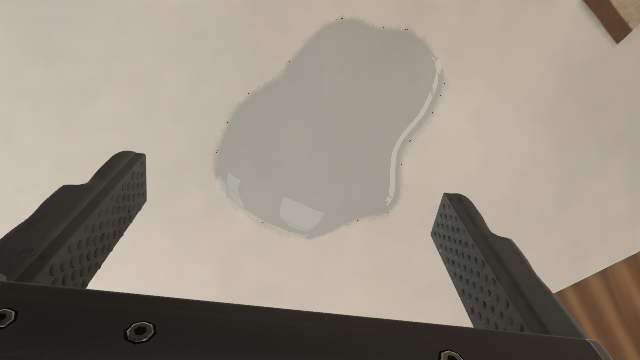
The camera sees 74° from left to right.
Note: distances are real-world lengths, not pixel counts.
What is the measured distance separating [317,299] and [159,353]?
232 millimetres

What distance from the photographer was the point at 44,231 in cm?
10.4

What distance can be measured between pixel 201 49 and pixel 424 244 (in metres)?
0.179

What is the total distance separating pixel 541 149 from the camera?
25.9 centimetres

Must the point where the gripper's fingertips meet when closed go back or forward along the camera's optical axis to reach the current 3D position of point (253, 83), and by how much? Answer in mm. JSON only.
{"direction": "forward", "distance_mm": 72}

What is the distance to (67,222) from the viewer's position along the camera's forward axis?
109mm

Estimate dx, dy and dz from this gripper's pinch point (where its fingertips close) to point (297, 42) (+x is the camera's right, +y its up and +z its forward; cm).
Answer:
(-0.3, 8.0, 6.5)

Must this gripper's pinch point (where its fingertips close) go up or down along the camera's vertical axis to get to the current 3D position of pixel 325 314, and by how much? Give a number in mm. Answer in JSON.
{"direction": "down", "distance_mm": 18}

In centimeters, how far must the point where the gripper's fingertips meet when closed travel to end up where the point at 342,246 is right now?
11.9

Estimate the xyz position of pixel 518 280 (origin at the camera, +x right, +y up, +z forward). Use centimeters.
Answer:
(5.4, -2.7, 11.7)

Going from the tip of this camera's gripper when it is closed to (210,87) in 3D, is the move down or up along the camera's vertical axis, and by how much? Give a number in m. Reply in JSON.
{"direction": "up", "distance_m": 0.057}

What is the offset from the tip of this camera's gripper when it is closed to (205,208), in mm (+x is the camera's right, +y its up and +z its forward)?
(-60, -11, 96)

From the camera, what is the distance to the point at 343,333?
0.239ft

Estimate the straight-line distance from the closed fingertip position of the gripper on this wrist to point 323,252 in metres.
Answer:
0.119

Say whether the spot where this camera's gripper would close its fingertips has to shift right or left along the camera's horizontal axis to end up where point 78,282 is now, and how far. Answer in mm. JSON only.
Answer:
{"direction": "left", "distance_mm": 54}

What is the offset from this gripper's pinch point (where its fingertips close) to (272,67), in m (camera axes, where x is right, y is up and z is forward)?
(-0.017, 0.067, 0.069)

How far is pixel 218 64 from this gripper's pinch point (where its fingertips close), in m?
0.106

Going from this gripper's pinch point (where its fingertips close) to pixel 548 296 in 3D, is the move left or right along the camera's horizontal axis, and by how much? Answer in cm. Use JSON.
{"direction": "right", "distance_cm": 6.9}

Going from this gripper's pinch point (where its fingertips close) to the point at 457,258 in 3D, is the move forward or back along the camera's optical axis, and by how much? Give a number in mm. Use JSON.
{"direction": "back", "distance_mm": 19}

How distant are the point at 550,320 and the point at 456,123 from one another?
6.41 inches
